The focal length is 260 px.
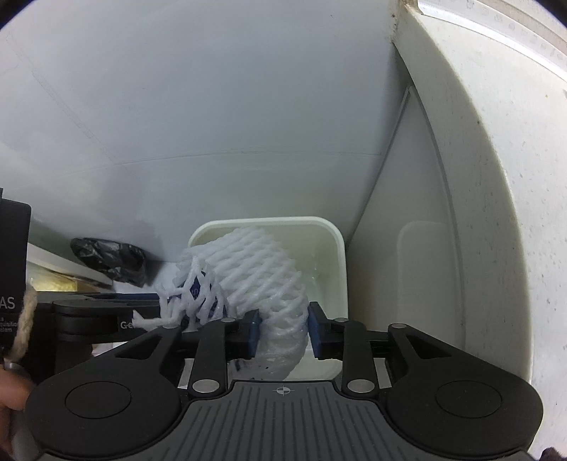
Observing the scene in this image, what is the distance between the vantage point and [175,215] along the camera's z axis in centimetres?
46.5

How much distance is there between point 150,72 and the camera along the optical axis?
178 millimetres

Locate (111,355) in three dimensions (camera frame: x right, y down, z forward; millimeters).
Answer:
(-54, 33, 63)

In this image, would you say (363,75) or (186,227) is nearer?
(363,75)

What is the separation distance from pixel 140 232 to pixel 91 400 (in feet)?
1.95

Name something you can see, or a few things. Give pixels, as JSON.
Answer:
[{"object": "white foam net", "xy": [255, 279]}]

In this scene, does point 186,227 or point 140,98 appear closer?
point 140,98

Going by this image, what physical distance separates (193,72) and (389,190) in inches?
9.60

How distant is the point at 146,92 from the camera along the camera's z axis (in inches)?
7.91

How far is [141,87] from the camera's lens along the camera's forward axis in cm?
19.3

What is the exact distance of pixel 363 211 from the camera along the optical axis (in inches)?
16.70

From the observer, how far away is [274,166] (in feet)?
1.07

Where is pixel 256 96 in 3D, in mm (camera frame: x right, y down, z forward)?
(-30, -144, 221)

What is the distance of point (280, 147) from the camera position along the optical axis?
0.29 meters

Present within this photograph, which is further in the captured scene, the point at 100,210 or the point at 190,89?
the point at 100,210

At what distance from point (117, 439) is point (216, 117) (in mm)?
277

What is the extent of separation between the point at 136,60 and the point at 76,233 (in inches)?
23.83

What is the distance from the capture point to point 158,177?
34.4 centimetres
